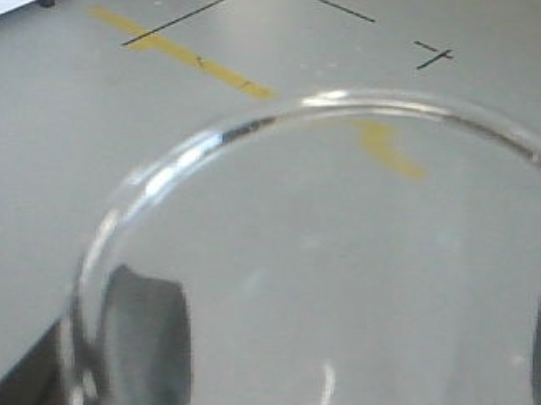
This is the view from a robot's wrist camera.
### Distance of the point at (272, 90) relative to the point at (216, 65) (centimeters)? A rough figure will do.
Estimated: 19 centimeters.

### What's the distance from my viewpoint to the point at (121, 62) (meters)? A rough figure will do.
Roughly 2.14 meters.

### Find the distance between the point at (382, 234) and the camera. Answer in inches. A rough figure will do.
Roughly 6 inches.

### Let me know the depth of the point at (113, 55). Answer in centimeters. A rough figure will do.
The camera is 216 centimeters from the point at (113, 55).

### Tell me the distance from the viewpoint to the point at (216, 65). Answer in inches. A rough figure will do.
That's 83 inches.

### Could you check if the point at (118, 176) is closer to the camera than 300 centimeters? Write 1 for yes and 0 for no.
1

